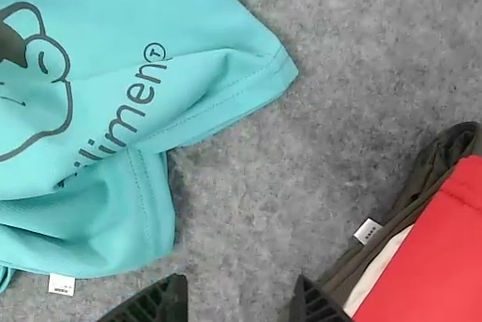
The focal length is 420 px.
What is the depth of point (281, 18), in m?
0.23
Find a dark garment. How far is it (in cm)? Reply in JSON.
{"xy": [464, 139], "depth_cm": 23.7}
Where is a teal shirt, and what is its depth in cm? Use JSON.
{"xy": [52, 101], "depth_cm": 22.6}
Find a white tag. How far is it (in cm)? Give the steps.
Location: (370, 227)
Opposite edges: (359, 239), (375, 222)
Size in pixels = √((375 - 359)² + (239 - 222)²) = 23 px
Real size ≈ 1.4 cm
Distance = focal length · real size / size in pixels = 420 · 1.4 / 23 = 25.6 cm
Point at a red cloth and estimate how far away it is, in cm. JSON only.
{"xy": [435, 313], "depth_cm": 20.5}
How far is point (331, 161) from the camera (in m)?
0.25
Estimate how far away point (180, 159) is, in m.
0.24
